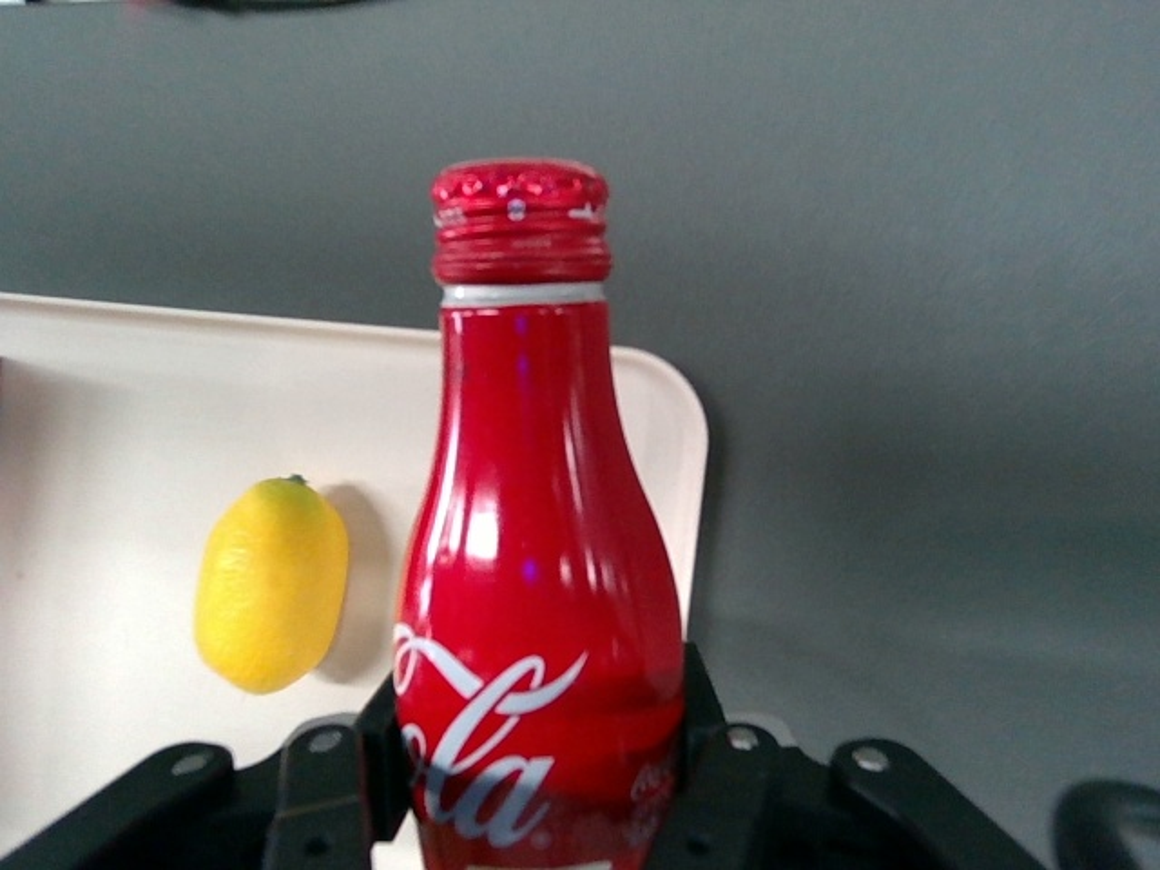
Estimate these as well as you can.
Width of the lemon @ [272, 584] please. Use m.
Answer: 0.049 meters, roughly.
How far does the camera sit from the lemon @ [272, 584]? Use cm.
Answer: Around 24.0 centimeters.
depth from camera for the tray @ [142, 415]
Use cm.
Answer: Depth: 31.0 centimeters.
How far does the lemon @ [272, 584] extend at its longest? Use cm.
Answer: Estimated 7.8 centimeters.
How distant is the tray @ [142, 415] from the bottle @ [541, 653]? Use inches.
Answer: They're about 11.4 inches apart.
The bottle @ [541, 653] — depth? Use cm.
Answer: About 9.7 centimeters from the camera.
